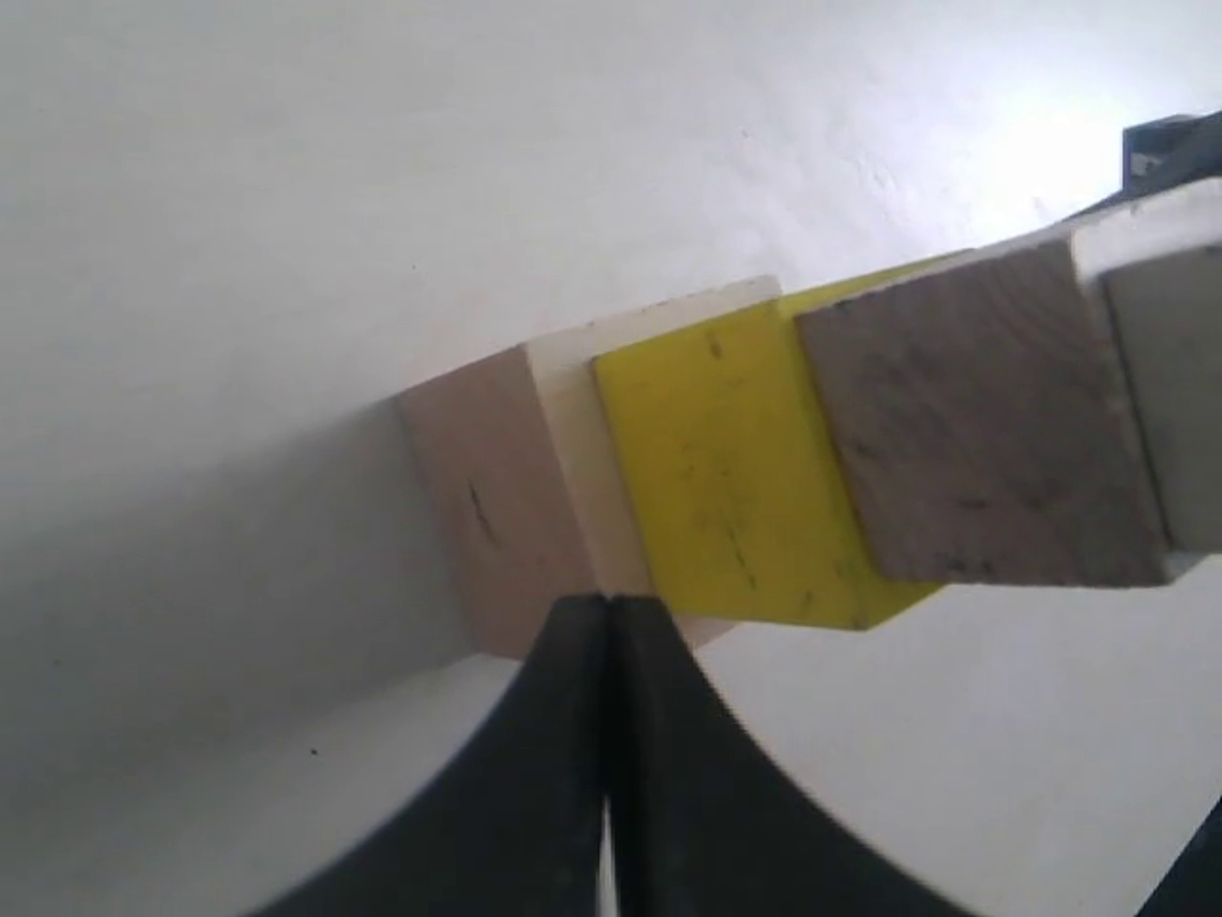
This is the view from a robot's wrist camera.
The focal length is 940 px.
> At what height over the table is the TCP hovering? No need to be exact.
About 15 centimetres
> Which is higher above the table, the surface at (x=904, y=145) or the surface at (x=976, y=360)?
The surface at (x=976, y=360)
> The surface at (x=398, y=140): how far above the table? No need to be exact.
About 0 centimetres
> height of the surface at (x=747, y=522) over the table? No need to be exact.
About 12 centimetres
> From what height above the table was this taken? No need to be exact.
About 26 centimetres
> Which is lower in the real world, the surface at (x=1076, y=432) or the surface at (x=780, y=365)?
The surface at (x=780, y=365)
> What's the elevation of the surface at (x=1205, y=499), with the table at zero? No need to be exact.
About 20 centimetres
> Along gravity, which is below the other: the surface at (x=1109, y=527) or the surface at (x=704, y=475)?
The surface at (x=704, y=475)
